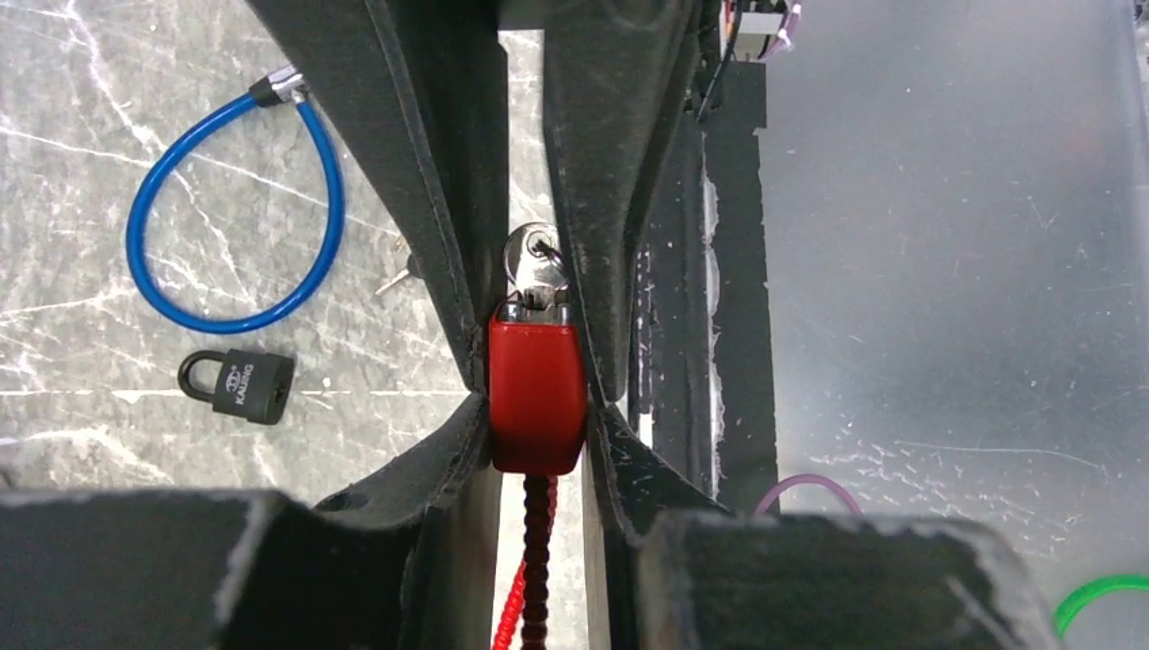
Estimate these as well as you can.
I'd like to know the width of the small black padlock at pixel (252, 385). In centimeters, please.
5.0 cm

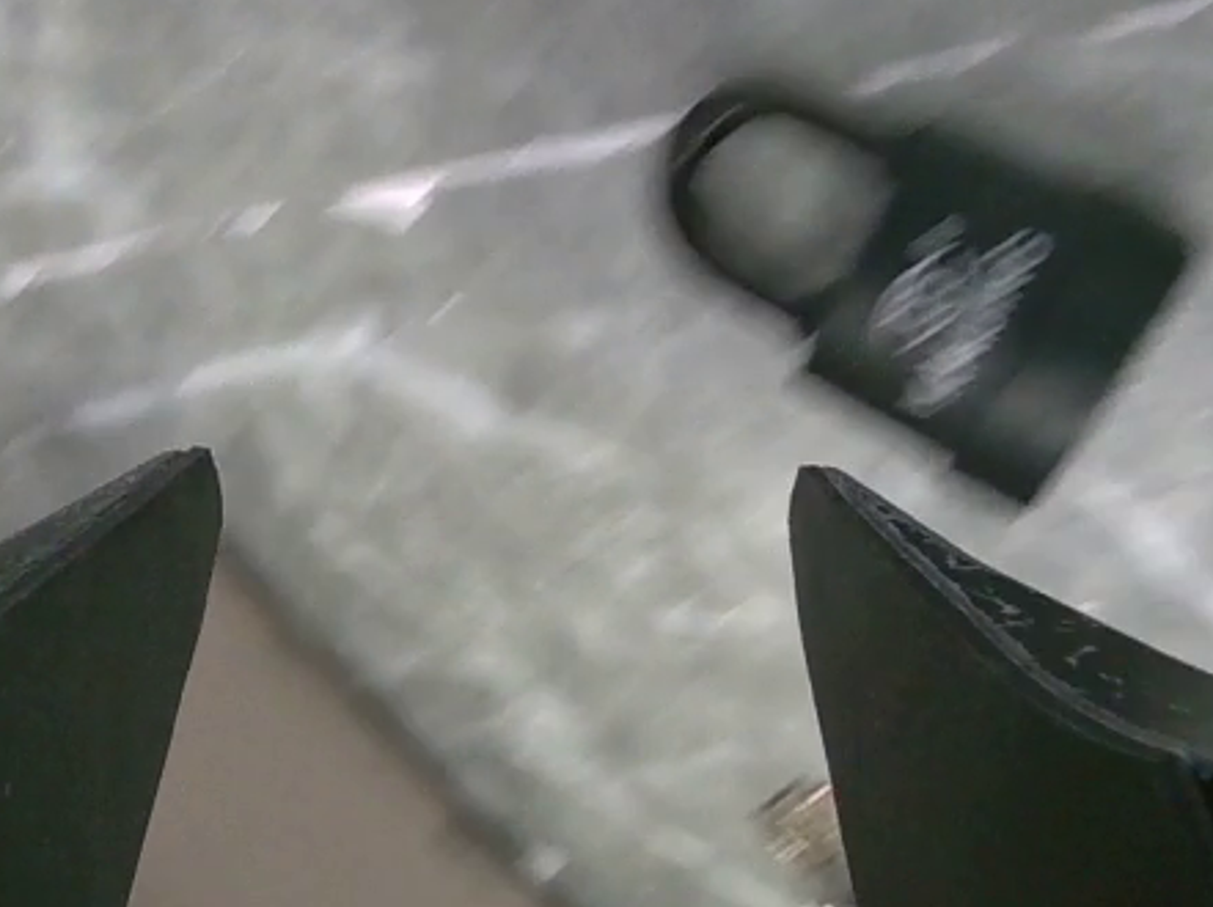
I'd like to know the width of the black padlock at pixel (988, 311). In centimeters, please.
4.8 cm

